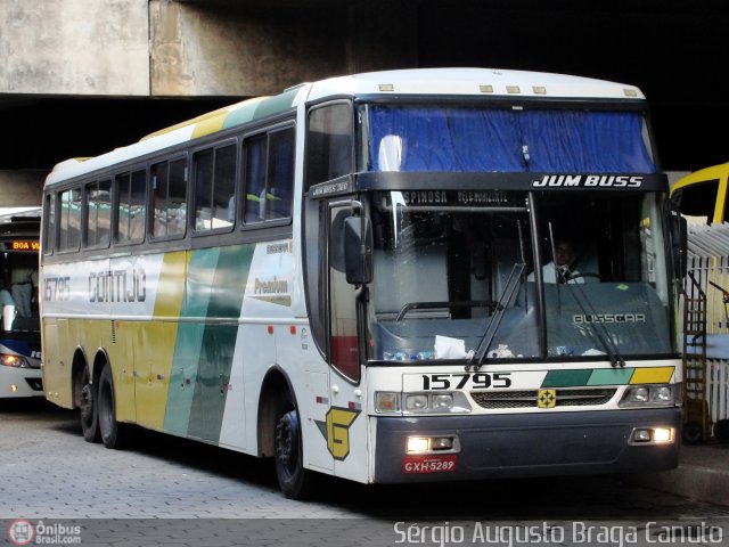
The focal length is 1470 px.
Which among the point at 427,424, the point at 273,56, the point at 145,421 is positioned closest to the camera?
the point at 427,424

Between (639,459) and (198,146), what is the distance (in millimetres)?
5642

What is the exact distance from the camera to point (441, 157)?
10383 millimetres

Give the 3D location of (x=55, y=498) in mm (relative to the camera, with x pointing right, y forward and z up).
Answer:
(-2563, 12219, -1865)

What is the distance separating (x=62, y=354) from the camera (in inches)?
751

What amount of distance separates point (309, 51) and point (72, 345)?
5611mm

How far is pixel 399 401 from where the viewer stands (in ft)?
32.8

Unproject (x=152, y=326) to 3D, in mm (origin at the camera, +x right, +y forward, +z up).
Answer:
(-2229, 15469, -556)

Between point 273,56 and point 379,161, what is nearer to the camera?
point 379,161

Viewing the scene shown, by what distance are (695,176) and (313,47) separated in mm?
5724

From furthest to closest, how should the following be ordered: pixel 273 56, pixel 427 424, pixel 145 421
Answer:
pixel 273 56, pixel 145 421, pixel 427 424

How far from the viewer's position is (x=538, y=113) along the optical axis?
10812 mm

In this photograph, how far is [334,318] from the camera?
10.8 metres

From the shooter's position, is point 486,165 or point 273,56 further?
point 273,56

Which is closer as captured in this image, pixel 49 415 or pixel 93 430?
pixel 93 430

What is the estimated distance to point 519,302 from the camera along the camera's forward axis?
33.7 feet

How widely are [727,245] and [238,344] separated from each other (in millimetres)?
5427

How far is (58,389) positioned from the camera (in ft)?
62.8

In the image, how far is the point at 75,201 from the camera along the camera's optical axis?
18828 millimetres

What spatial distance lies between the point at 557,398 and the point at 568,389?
104mm

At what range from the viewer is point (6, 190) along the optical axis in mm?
26578

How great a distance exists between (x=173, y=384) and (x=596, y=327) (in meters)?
5.67

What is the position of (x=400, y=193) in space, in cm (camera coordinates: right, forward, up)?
(25, 1020, 56)
